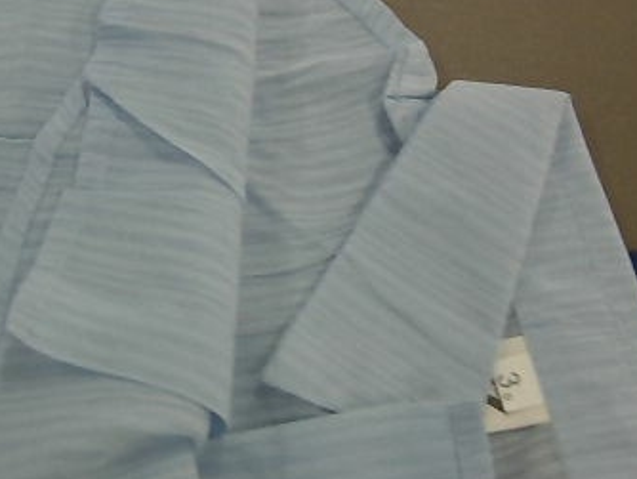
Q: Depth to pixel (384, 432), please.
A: 24 cm
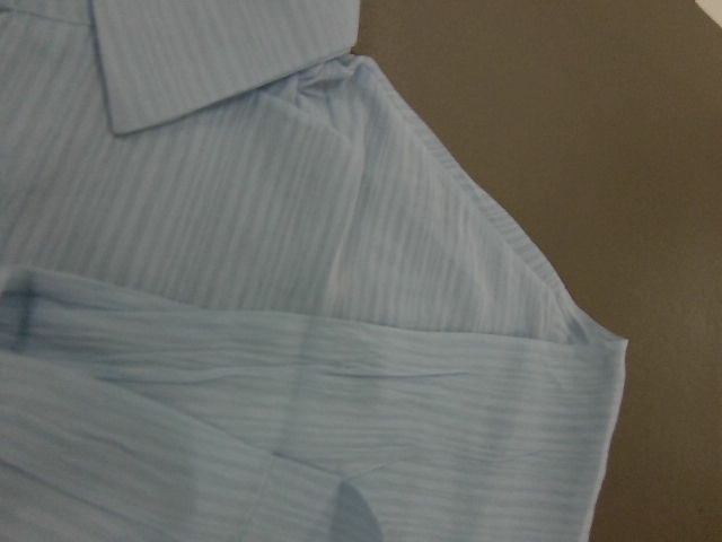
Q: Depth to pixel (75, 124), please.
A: 17 cm
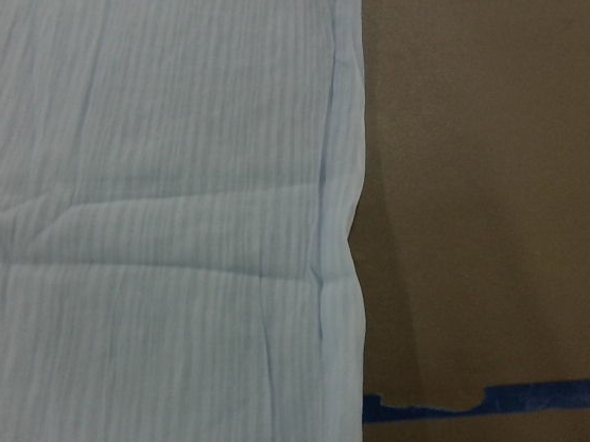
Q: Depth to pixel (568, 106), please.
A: 22 cm
